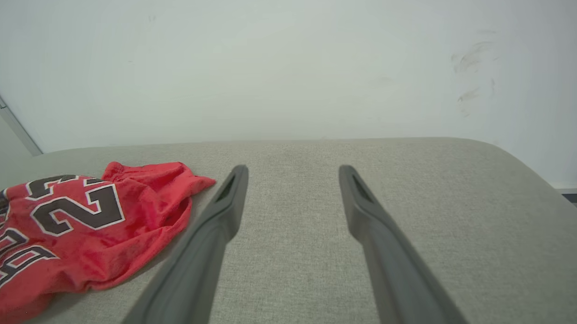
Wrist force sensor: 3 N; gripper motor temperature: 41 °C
How far does the camera sit from the point at (496,223)?
roughly 257 millimeters
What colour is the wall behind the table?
The wall is white.
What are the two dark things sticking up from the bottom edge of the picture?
The gripper's fingers.
The point at (159,73) is how far from the camera?
roughly 600 millimeters
what depth is the garment at (76,227) at
roughly 237 millimeters
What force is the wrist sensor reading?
3 N.
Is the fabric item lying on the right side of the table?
No, it's on the left.
At what distance from the camera does the point at (216,71) appear?
roughly 582 millimeters
